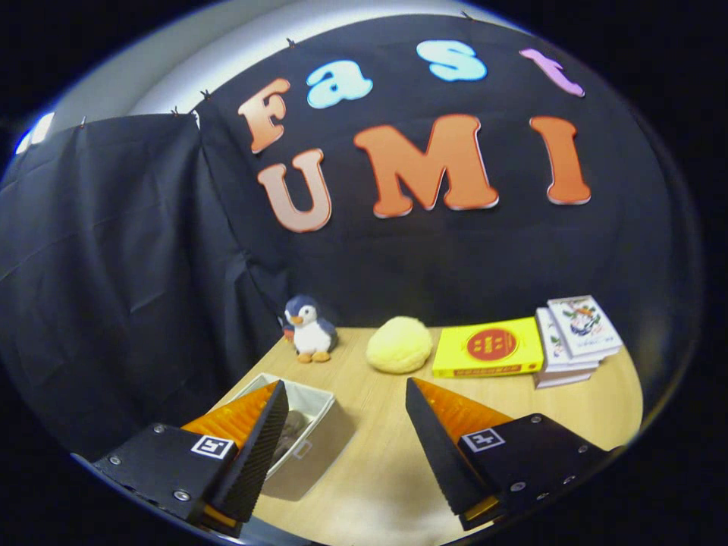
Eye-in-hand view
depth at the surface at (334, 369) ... 68 cm
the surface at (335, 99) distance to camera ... 61 cm
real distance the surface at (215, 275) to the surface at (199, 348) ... 40 cm
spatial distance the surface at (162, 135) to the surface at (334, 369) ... 147 cm
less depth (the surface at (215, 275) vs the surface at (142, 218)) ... the surface at (142, 218)
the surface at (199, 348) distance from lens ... 89 cm
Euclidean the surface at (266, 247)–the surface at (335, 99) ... 76 cm
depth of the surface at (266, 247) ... 104 cm
